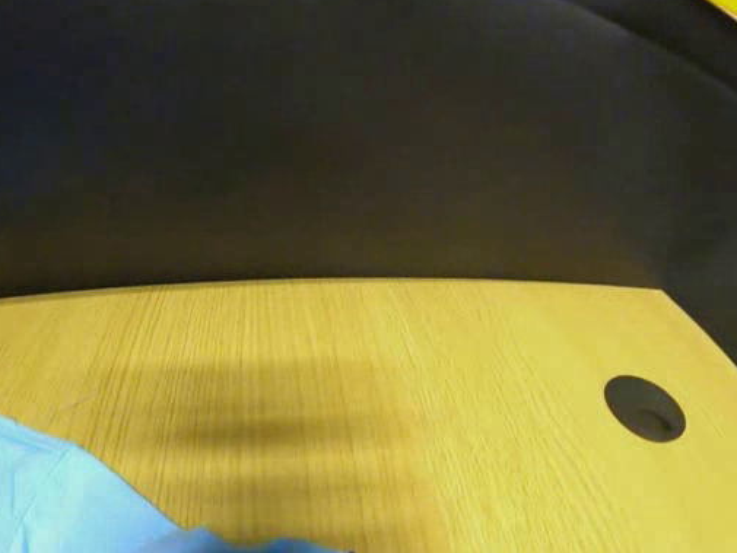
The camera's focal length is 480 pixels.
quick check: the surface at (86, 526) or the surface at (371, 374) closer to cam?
surface at (86, 526)
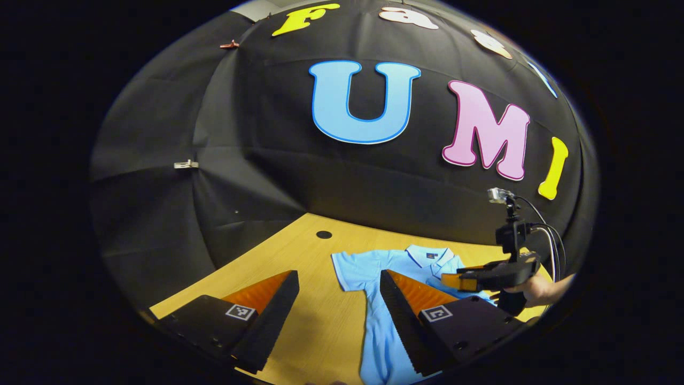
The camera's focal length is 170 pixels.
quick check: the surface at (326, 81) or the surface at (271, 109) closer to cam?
surface at (326, 81)
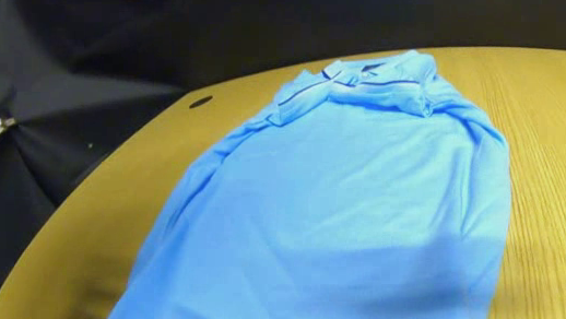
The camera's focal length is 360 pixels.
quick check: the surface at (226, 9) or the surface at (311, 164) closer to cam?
surface at (311, 164)
